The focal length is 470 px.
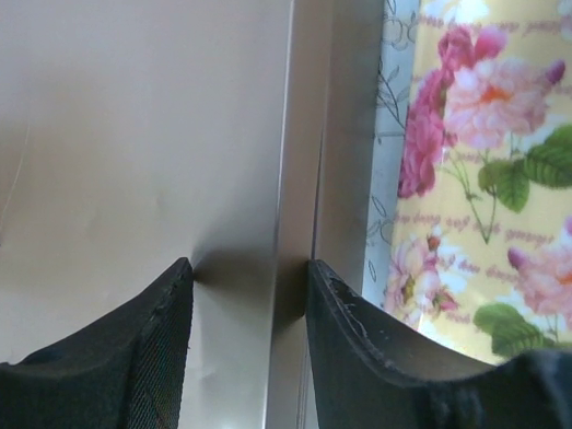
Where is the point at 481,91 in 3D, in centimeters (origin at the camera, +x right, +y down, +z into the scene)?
(6.6, -4.2, 16.5)

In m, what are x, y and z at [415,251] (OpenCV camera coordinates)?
(0.047, 0.013, 0.178)

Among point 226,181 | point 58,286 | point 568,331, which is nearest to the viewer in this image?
point 226,181

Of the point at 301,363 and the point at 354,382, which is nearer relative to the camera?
the point at 354,382

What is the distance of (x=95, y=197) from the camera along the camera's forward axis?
6.61 inches

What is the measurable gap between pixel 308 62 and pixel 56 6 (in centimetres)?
10.4

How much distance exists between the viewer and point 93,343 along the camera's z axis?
0.256 feet

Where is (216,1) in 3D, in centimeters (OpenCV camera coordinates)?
(-2.0, -6.1, 13.5)

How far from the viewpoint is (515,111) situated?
161mm

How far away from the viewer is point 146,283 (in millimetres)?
161

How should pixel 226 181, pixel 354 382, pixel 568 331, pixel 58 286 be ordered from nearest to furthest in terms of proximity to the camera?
pixel 354 382, pixel 226 181, pixel 568 331, pixel 58 286

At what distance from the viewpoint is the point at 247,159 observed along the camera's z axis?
13.5 centimetres

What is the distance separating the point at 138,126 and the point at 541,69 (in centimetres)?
13.1

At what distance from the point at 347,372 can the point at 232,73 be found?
0.09 meters

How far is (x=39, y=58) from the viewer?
174 mm

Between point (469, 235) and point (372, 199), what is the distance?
0.128ft

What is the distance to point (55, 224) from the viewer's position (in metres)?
0.18

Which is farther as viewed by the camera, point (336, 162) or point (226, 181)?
point (336, 162)

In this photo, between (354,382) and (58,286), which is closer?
(354,382)

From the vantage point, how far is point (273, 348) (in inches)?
5.52

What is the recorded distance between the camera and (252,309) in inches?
5.52

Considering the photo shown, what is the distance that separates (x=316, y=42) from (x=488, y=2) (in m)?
0.07

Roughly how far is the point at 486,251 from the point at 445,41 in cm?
7.4
